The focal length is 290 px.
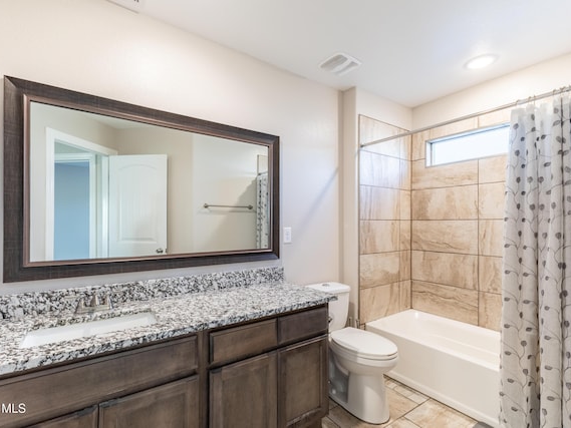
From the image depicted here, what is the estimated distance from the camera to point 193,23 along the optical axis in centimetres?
168

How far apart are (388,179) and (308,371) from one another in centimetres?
186

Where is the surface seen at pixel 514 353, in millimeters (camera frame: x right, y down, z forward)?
(1270, 776, 1651)

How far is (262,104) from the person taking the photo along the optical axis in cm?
208

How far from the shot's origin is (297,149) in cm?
226

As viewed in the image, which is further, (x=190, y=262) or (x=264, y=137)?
(x=264, y=137)

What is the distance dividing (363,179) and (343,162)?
0.23 meters

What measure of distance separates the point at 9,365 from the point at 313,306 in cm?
129

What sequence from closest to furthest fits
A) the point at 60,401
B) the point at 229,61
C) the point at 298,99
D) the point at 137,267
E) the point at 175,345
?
1. the point at 60,401
2. the point at 175,345
3. the point at 137,267
4. the point at 229,61
5. the point at 298,99

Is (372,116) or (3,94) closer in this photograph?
(3,94)

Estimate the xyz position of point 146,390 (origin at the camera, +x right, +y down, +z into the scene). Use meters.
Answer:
(-0.55, 0.69, 1.11)

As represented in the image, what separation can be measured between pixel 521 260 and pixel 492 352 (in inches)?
43.7

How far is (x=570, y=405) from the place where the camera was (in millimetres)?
1439

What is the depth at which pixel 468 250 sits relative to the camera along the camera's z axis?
2589 mm

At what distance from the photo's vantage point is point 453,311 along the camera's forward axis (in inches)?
105

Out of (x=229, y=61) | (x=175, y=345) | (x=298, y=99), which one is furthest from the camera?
(x=298, y=99)

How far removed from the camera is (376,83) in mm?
2449

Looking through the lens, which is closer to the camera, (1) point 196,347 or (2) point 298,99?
(1) point 196,347

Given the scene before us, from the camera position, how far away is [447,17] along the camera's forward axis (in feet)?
5.40

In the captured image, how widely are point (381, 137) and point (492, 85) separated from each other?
91 centimetres

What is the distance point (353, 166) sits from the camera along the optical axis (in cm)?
249

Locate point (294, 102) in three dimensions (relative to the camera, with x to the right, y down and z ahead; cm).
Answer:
(7, -87, 226)

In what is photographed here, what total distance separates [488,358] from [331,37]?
2.64m
